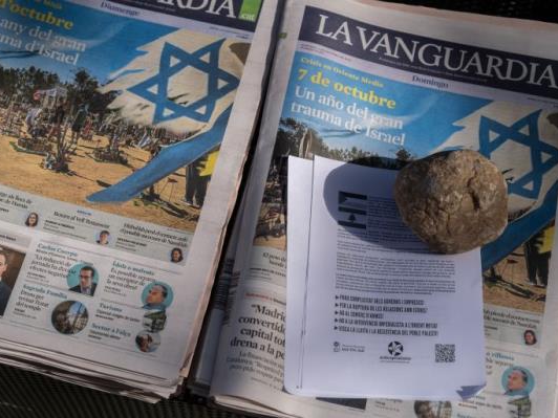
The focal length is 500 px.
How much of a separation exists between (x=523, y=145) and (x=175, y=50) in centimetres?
48

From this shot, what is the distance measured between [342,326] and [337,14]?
0.42 m

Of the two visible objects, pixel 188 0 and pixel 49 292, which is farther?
pixel 188 0

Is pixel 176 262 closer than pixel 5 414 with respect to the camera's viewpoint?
Yes

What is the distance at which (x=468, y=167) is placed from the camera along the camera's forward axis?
58 centimetres

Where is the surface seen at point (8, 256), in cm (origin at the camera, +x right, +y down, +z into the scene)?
(-32, 6, 59)

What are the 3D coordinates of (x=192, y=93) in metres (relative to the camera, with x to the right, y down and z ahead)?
(-0.12, -0.15, 0.67)

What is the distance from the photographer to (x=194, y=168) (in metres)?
0.64

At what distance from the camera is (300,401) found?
0.56 meters

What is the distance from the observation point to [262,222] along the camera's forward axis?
2.01 feet

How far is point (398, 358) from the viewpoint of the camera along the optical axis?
0.58 metres

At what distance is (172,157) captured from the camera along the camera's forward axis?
0.64 m

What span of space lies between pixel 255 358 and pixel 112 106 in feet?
1.23

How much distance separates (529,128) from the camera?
0.67 m

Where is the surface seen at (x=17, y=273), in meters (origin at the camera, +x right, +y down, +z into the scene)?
(-0.31, 0.08, 0.59)

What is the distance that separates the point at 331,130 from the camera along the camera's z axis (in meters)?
0.66

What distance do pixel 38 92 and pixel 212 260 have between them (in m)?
0.33

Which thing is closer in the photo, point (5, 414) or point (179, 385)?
point (179, 385)

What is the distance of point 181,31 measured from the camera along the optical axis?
2.26 ft

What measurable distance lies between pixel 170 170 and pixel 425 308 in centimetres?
36

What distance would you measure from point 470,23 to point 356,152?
0.25 m
